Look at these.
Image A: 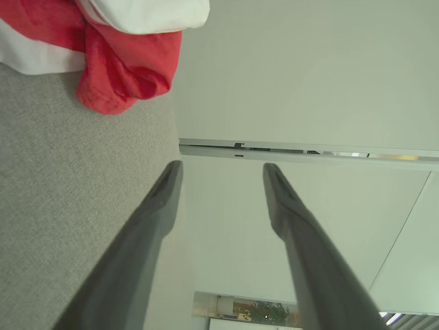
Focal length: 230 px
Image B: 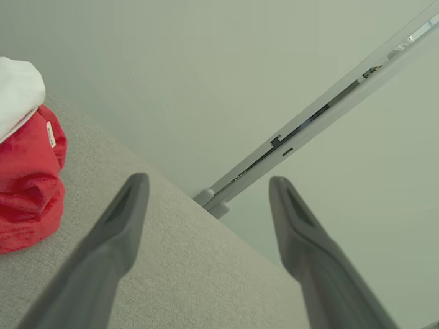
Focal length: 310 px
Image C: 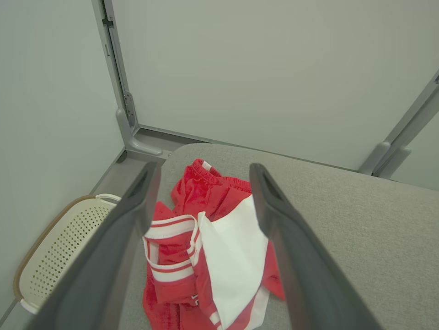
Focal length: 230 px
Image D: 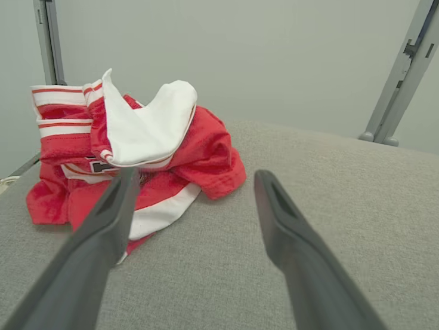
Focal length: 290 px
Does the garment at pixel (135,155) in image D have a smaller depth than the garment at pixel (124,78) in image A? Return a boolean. False
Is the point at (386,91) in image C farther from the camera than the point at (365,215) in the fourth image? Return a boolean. True
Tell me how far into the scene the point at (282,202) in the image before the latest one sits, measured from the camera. ~85 mm.
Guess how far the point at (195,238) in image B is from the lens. ~433 mm.
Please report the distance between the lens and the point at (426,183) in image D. ~416 mm.
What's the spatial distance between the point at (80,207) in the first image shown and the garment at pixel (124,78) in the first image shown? ~116 mm.
